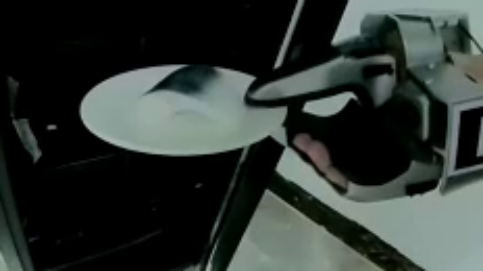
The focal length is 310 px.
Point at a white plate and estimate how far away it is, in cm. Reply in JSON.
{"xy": [163, 121], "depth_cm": 21.6}
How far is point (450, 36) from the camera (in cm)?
20.6
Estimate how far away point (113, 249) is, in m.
0.534
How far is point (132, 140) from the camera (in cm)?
19.2
